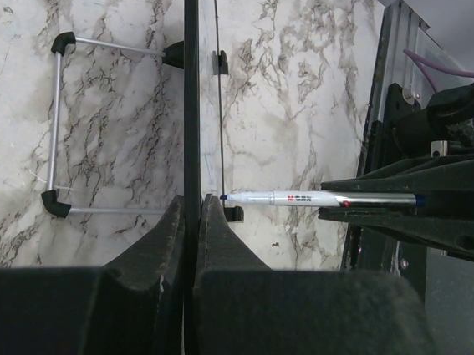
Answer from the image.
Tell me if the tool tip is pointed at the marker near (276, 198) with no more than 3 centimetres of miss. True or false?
false

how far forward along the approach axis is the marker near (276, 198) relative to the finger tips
4.4 centimetres

